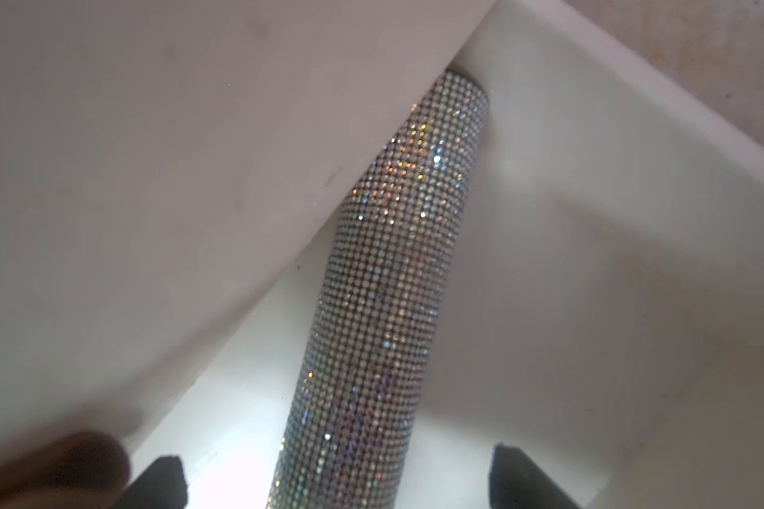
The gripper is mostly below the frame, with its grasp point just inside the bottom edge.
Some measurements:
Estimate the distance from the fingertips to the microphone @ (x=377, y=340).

0.041 m.

